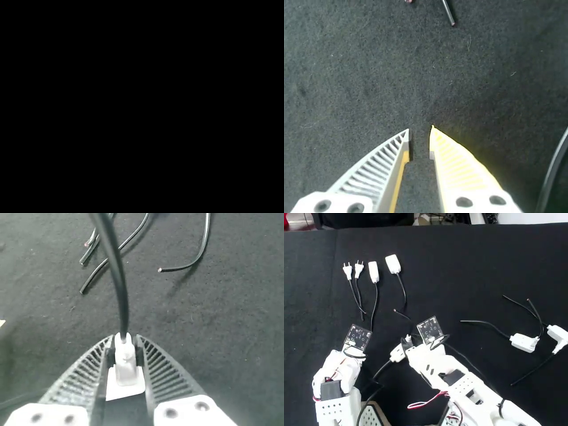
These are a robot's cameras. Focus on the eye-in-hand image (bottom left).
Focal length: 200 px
How far back from the lens is the white connector at x=125, y=370?
Answer: 5 inches.
